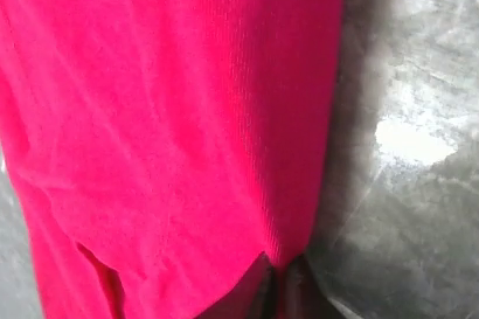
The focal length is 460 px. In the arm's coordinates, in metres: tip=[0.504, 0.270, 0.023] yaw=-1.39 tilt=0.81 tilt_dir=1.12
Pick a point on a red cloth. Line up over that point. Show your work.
Red cloth: pixel (158, 61)
Going straight down, the gripper lands at: (290, 256)
Gap right in the picture ≈ -0.043 m
Gap up in the picture ≈ 0.060 m
Picture right, in the arm's axes = (cos(yaw), sin(yaw)) = (cos(-1.39), sin(-1.39)) = (0.180, -0.984)
Picture up, in the arm's axes = (-sin(yaw), cos(yaw)) = (0.984, 0.180)
Move = gap right × picture right + gap up × picture up = -0.043 × (0.180, -0.984) + 0.060 × (0.984, 0.180) = (0.051, 0.053) m
Goal = tip + move = (0.504, 0.270) + (0.051, 0.053) = (0.555, 0.323) m
Length of the move = √(0.051² + 0.053²) = 0.074 m
Lined up to begin with (within 0.02 m)? 0.074 ≥ 0.02, so no
